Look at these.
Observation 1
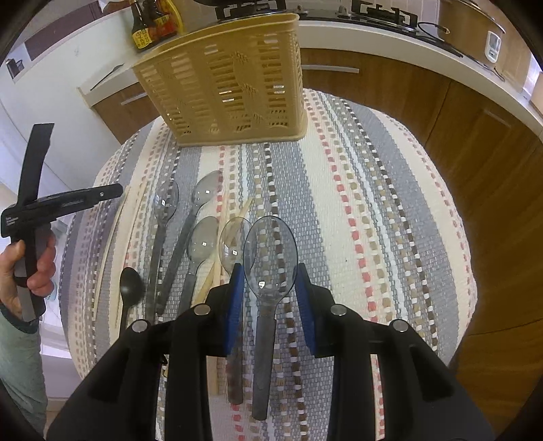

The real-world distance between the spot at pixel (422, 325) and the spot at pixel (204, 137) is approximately thirteen inches.
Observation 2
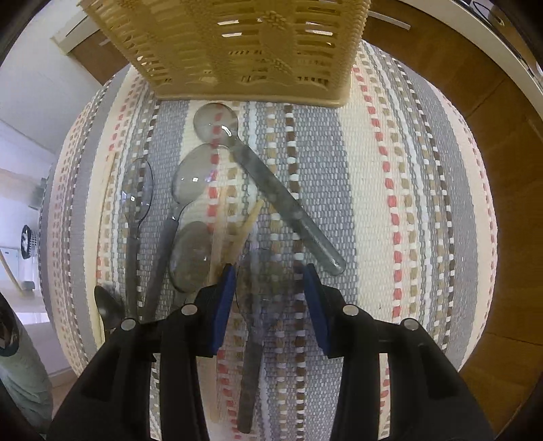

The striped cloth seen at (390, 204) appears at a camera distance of five inches.
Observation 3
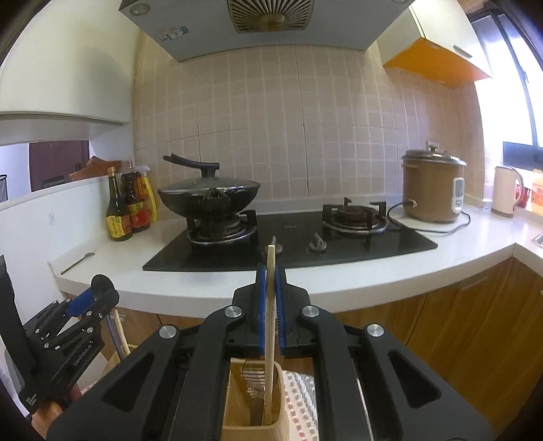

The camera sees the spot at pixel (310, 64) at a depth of twenty-eight inches.
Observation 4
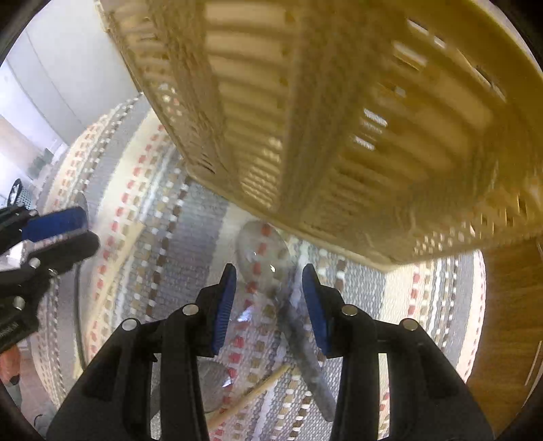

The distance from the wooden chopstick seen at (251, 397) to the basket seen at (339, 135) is six inches.
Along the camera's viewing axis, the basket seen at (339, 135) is two inches out.
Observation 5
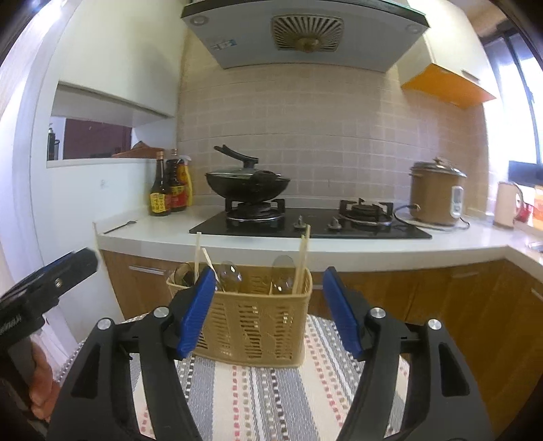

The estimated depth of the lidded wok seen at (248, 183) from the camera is twenty-four inches.
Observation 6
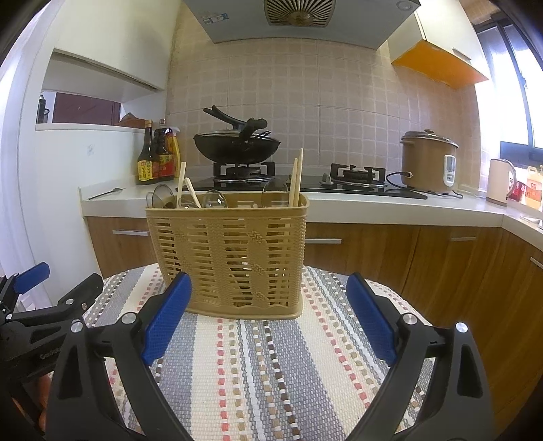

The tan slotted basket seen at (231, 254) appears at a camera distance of eight inches.
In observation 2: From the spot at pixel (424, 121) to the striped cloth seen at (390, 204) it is four inches.
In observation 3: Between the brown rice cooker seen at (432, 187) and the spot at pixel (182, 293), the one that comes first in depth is the spot at pixel (182, 293).
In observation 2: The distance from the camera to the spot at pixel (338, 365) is five inches.
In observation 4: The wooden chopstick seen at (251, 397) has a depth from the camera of four inches.
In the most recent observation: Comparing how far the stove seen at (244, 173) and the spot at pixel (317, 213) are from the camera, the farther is the stove seen at (244, 173).
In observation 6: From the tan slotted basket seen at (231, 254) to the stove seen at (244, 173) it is twenty inches.
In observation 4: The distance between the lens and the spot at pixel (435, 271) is five inches.
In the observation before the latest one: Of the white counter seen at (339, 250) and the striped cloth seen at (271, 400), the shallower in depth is the striped cloth.
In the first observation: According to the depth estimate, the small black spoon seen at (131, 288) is seven inches from the camera.
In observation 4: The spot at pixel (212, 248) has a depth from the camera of five inches.
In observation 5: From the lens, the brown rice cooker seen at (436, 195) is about twenty-four inches away.
